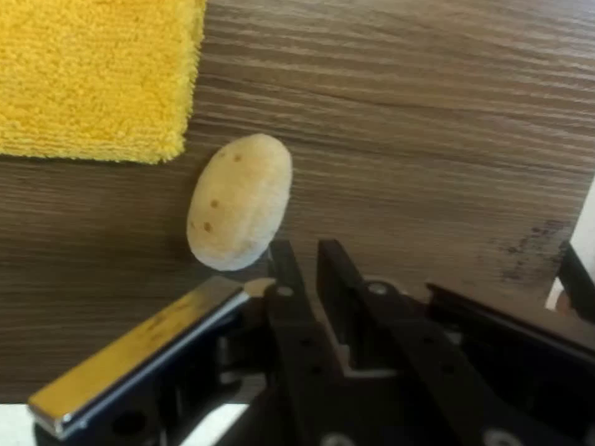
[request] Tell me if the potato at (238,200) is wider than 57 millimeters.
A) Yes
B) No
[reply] B
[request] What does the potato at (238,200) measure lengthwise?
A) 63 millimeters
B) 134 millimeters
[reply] A
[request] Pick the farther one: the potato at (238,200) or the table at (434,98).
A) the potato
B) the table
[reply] B
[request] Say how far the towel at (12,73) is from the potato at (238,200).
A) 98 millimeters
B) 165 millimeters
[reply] A
